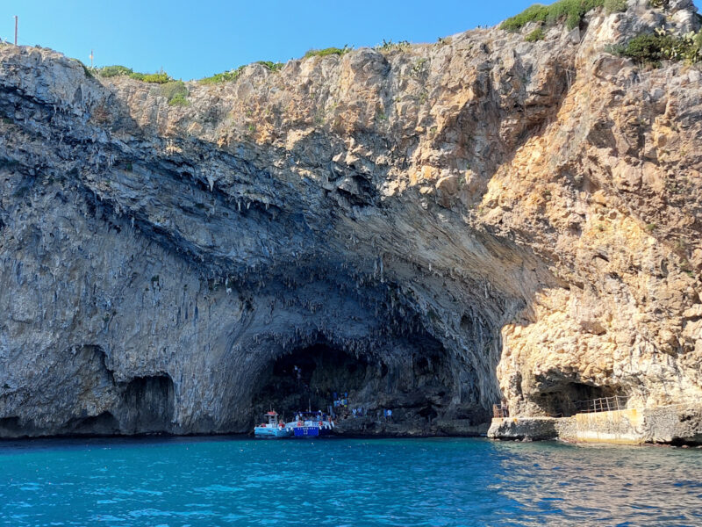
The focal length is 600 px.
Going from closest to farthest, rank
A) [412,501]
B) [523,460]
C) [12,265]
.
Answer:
1. [412,501]
2. [523,460]
3. [12,265]

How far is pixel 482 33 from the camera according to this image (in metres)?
25.9

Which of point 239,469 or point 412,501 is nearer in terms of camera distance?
point 412,501

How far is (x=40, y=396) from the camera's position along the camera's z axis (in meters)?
35.2

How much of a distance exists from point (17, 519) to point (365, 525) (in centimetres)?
722

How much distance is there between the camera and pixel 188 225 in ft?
106

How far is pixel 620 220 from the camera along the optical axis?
73.0 feet

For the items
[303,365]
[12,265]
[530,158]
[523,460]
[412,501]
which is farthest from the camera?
[303,365]

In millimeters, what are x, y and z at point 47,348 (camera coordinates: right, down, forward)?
(-16952, 4735, 33594)

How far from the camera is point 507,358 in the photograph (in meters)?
29.2

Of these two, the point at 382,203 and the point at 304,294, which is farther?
the point at 304,294

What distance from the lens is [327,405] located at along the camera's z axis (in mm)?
46219

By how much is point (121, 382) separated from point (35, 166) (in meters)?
13.9

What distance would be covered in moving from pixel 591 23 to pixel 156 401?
33073 millimetres

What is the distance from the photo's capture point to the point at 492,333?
31203 millimetres

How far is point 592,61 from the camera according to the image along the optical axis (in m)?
21.6

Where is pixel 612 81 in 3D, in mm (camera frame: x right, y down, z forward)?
(9087, -6317, 20844)

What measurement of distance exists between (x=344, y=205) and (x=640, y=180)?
43.7 feet

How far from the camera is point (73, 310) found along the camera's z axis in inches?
1323

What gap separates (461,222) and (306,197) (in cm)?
773

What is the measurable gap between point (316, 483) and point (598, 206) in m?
14.7

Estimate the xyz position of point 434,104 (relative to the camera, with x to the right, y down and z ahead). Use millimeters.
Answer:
(3642, -6883, 26109)

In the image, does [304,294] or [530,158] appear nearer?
[530,158]
